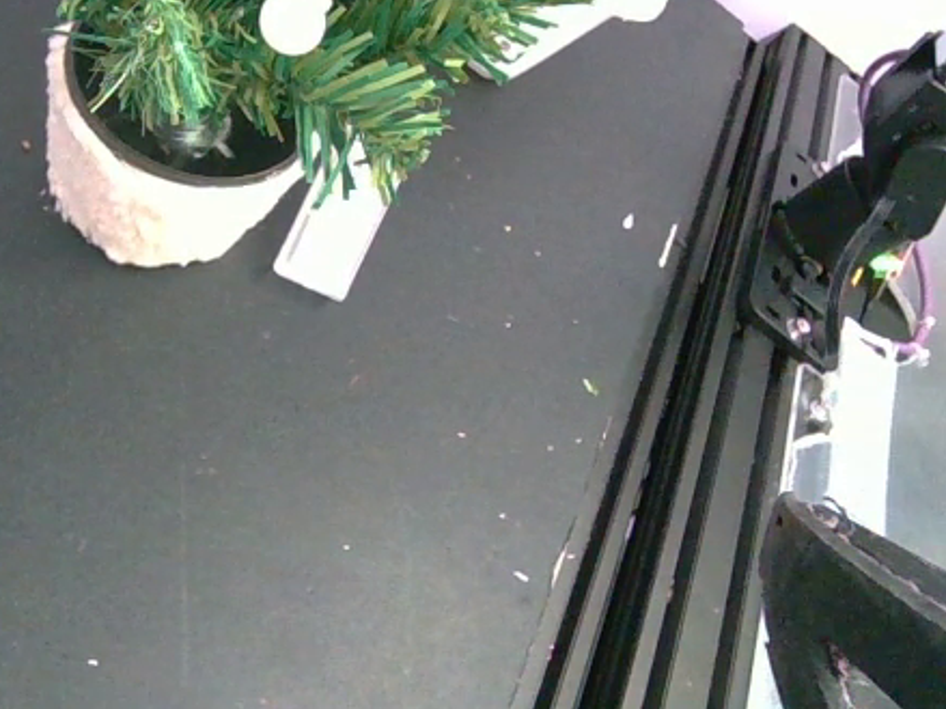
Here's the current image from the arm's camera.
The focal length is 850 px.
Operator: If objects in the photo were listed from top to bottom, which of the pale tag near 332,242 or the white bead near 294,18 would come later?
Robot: the pale tag
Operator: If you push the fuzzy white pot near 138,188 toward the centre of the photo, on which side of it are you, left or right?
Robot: left
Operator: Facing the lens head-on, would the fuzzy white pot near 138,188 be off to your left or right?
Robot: right
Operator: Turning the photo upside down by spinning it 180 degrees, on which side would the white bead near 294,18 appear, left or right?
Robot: right
